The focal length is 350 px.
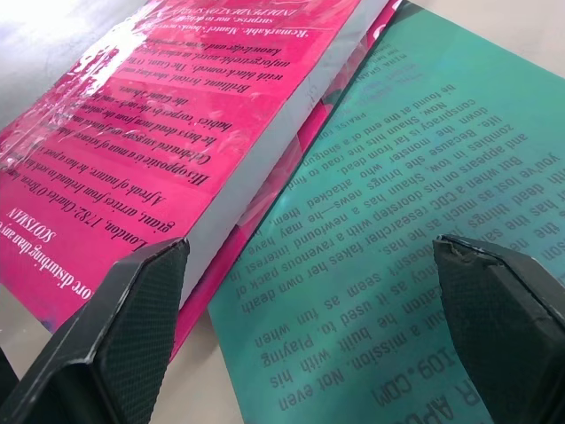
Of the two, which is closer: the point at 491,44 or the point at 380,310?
the point at 380,310

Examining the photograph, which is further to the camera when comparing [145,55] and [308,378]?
[145,55]

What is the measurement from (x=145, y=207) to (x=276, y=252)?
48mm

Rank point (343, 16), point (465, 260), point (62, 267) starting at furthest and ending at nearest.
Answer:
point (343, 16) > point (62, 267) > point (465, 260)

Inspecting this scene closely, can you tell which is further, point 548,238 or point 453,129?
point 453,129

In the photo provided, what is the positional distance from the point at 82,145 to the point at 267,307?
111mm

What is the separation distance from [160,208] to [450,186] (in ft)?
0.333

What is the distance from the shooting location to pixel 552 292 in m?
0.063

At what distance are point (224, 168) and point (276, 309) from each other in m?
0.050

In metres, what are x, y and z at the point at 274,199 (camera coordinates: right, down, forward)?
(-0.003, -0.005, 0.136)

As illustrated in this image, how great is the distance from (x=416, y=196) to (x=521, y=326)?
7.0 cm

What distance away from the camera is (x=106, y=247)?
11.2cm

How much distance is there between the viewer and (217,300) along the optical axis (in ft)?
0.396

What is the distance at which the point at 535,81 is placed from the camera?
0.462ft

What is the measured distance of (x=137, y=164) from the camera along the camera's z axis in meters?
0.134

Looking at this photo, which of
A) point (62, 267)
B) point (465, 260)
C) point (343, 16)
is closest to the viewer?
point (465, 260)

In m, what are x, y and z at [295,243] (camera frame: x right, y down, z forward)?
(0.005, 0.011, 0.126)

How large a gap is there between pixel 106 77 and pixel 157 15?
0.056 m

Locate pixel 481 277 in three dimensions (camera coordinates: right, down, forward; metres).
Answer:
(0.043, 0.014, 0.076)

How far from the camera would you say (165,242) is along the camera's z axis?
92 millimetres

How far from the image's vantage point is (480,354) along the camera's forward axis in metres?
0.076

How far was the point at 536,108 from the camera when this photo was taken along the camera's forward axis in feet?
0.438

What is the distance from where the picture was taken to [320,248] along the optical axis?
123 mm
